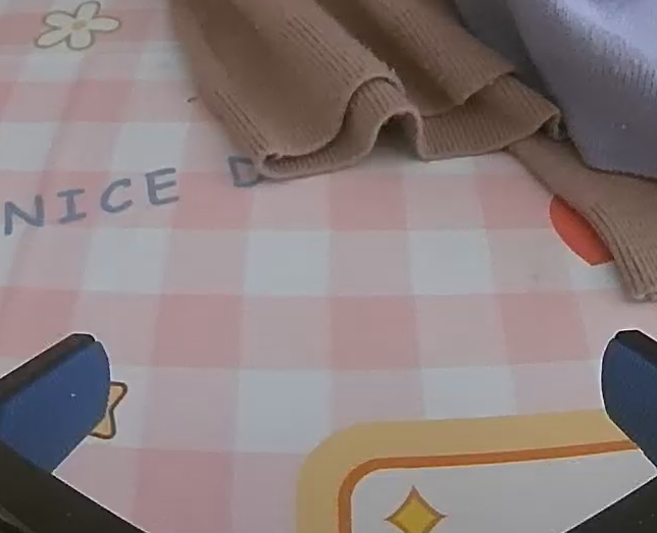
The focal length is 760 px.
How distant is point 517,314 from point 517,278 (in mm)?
13

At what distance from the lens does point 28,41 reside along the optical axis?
308mm

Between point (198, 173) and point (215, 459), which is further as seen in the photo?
point (198, 173)

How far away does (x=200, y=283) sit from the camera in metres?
0.234

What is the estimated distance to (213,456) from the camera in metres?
0.199

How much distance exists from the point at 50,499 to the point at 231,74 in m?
0.228

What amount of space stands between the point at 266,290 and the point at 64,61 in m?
0.146

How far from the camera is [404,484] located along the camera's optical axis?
7.71 inches

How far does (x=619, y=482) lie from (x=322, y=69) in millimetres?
164

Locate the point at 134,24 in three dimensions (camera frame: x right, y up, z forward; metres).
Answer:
(-0.086, 0.104, 0.315)

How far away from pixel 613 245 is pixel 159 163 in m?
0.158

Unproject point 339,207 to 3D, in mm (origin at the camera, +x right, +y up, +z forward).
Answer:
(4, 20, 254)

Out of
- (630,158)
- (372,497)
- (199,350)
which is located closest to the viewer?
(372,497)

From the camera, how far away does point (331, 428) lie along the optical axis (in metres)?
0.205

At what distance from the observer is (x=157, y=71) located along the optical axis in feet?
0.967

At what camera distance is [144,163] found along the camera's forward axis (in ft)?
0.865

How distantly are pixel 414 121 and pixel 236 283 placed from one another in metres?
0.081

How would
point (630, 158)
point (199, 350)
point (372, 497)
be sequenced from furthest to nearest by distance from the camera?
point (630, 158) > point (199, 350) > point (372, 497)

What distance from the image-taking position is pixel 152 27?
12.37 inches

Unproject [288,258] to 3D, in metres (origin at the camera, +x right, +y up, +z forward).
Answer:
(-0.013, 0.002, 0.240)

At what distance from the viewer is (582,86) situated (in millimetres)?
245

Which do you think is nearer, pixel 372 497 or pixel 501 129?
pixel 372 497

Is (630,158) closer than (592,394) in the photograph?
No
